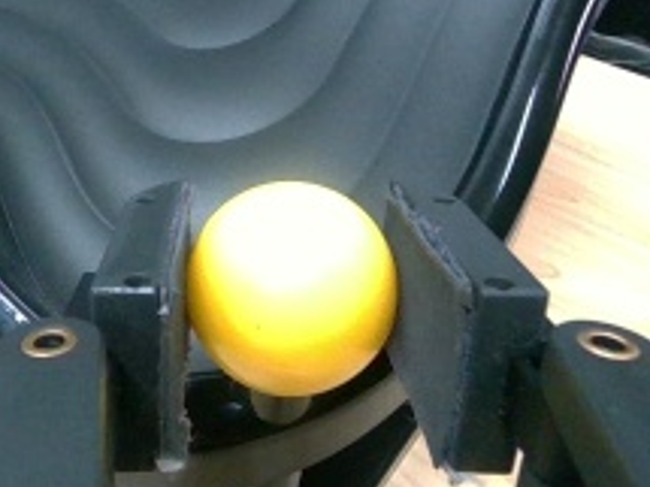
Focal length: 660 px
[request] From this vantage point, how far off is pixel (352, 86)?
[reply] 6.5 in
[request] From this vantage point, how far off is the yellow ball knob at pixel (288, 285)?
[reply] 3.1 in
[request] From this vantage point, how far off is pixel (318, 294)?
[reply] 3.1 in
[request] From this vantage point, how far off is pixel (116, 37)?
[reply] 7.2 in
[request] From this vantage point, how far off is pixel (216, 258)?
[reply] 3.3 in
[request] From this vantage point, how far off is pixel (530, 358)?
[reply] 3.0 in
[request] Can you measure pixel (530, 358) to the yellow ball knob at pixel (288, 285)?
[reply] 1.1 in
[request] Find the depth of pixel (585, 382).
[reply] 2.6 in
